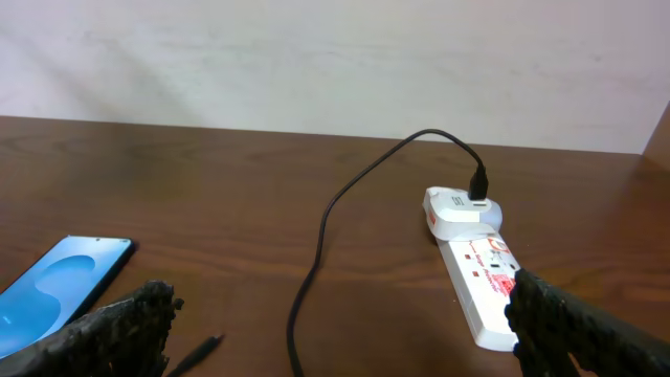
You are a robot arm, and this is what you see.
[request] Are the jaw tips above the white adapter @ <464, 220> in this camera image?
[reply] No.
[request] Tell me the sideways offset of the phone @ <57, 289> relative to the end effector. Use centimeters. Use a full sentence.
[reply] Measured sideways from the fingers, the position of the phone @ <57, 289> is 22.9 cm to the left.
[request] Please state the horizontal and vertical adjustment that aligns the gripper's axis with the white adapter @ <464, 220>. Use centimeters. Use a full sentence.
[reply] To line the gripper up with the white adapter @ <464, 220> in its own frame, it should move 13.1 cm to the right and 10.0 cm down.
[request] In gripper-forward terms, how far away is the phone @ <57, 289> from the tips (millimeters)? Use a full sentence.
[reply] To be level with the phone @ <57, 289>, the gripper must still advance 145 mm.
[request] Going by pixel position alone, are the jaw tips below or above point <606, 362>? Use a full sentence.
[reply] In the frame, the jaw tips are above point <606, 362>.
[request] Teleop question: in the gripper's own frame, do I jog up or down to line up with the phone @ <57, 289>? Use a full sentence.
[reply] In the gripper frame, pointing straight at the phone @ <57, 289> requires the gripper to move down.
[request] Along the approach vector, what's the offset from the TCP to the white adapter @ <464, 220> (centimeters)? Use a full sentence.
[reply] Counting only the direction the gripper points, the white adapter @ <464, 220> is ahead of the jaw tips by 22.5 cm.
